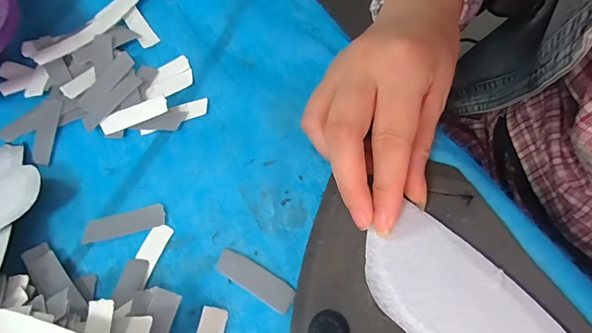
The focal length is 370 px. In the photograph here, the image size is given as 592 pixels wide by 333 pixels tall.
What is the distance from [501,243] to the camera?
19.1 cm

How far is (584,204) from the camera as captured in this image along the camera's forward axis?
0.29 metres

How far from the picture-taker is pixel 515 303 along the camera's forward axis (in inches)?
6.81

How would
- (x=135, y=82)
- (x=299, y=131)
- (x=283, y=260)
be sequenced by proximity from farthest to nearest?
(x=135, y=82) → (x=299, y=131) → (x=283, y=260)

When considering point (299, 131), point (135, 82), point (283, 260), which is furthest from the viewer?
point (135, 82)

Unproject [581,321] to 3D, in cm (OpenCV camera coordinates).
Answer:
(13.3, 7.2, 17.4)

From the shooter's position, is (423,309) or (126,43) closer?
(423,309)

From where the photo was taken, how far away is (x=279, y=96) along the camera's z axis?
241 mm

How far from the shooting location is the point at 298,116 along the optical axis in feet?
0.76

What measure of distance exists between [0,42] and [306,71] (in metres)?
0.19

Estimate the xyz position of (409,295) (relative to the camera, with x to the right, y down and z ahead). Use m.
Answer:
(0.054, 0.062, 0.178)

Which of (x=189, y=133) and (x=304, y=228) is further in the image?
(x=189, y=133)

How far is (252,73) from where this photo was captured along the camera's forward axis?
254mm

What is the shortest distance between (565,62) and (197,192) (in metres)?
0.23

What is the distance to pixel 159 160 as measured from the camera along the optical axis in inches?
9.08

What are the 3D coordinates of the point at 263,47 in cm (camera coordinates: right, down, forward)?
(-2.3, -8.4, 26.4)

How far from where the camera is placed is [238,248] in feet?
0.67

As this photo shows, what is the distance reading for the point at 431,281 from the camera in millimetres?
180

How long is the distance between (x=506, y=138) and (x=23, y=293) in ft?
1.27

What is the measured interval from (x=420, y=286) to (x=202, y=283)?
11.1 cm

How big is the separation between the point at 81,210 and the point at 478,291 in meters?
0.22

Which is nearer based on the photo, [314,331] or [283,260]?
[314,331]

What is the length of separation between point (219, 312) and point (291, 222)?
2.34 inches
